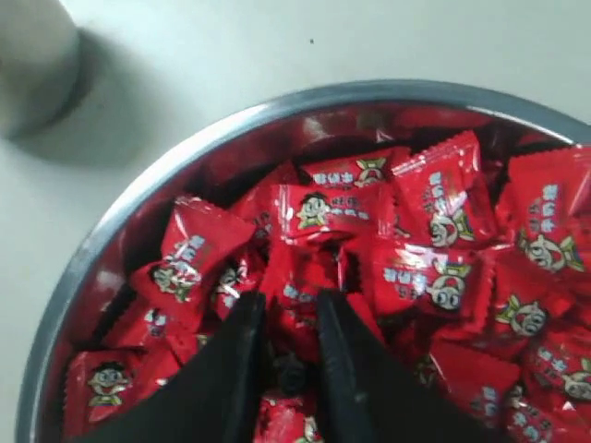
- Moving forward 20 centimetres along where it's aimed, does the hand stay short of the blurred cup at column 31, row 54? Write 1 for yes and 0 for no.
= 0
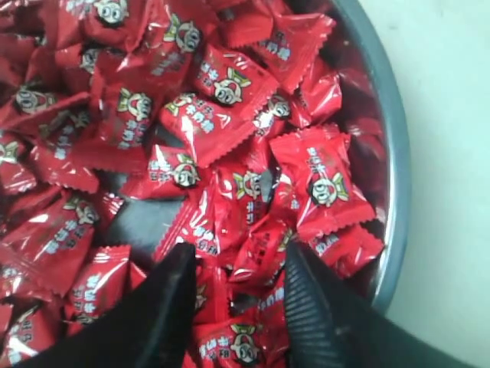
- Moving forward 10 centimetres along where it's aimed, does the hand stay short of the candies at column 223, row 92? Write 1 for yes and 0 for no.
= 0
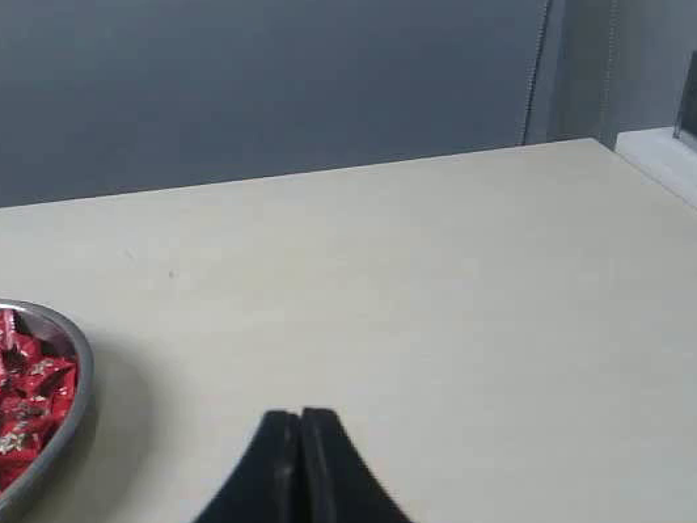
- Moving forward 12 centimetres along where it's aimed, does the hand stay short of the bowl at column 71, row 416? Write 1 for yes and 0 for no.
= 1
